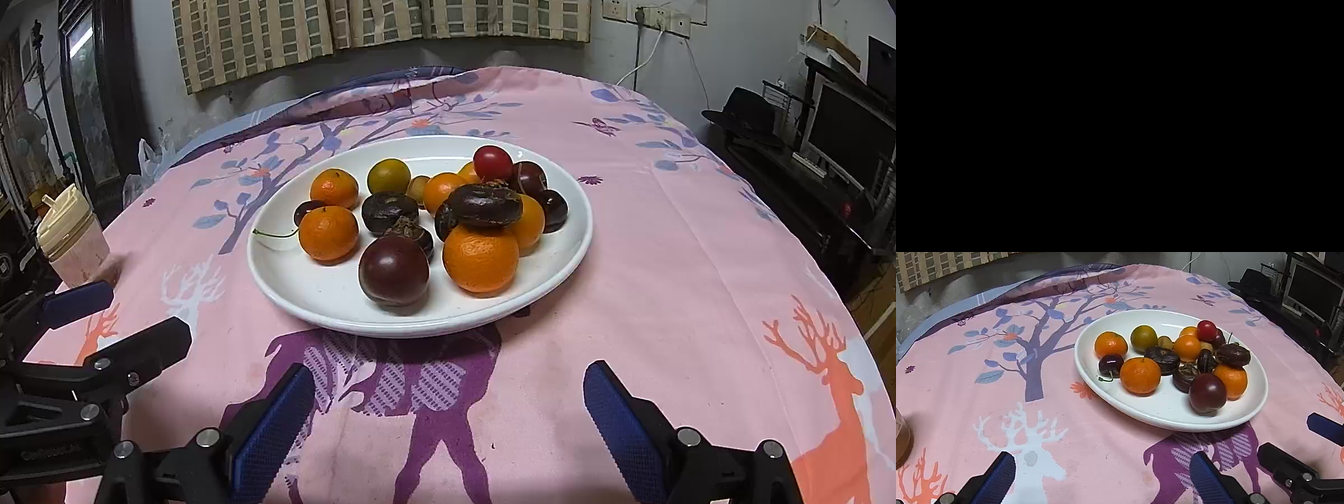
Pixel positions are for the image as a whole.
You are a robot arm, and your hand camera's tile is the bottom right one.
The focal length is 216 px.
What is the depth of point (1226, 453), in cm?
18.1
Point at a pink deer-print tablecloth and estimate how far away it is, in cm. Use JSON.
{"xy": [1098, 437], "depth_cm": 19.7}
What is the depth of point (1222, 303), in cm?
47.4
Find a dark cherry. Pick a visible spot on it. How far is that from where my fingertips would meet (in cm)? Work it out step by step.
Where the fingertips would meet: pixel (1101, 450), depth: about 13.1 cm
Dark cherry: pixel (1110, 366), depth: about 24.1 cm
Ahead = object depth - fingertip depth = 24.1 - 13.1 = 11.0 cm
Right of the fingertips: about 1.0 cm
Down from the fingertips: about -6.7 cm
Total distance = sqrt(ahead^2 + right^2 + down^2) = sqrt(11.0^2 + 1.0^2 + (-6.7)^2) = 12.9 cm
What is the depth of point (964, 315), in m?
0.40
